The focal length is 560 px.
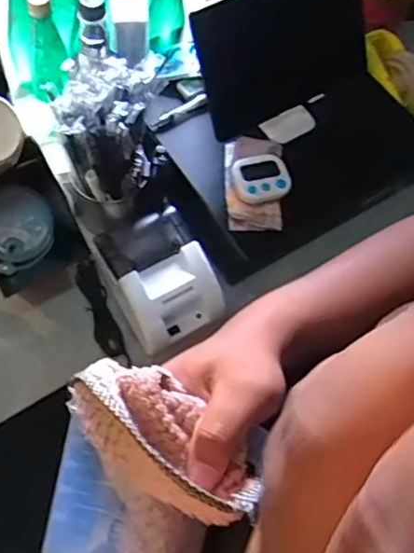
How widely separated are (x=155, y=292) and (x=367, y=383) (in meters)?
0.59

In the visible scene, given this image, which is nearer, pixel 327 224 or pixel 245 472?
pixel 245 472

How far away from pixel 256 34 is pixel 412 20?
1.446ft

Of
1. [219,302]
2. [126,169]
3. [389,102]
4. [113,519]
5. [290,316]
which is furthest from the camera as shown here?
[389,102]

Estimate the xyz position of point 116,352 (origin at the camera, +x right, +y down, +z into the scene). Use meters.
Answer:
(-0.116, 0.095, 0.711)

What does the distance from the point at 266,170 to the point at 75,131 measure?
0.25 m

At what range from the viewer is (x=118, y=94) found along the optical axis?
595mm

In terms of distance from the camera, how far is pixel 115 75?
1.956ft

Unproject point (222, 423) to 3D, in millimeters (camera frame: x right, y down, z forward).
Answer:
(7, 77, 303)

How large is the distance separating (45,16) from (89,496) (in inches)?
24.06

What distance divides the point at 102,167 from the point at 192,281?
17.5cm

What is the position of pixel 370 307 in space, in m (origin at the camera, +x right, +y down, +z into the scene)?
(0.118, 0.022, 0.434)

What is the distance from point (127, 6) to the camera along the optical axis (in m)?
0.69

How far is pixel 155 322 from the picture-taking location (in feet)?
2.21

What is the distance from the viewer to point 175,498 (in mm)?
292

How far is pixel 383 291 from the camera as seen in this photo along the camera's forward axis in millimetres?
436

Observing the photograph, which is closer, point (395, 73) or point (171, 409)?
point (171, 409)

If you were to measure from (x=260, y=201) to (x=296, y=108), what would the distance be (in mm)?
153

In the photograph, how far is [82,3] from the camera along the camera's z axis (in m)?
0.58

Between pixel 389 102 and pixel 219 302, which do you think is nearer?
pixel 219 302

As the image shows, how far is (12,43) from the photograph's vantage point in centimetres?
76.9

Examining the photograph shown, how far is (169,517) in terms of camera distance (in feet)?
1.00

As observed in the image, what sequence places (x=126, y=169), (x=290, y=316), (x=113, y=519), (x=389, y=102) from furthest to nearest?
(x=389, y=102) → (x=126, y=169) → (x=290, y=316) → (x=113, y=519)
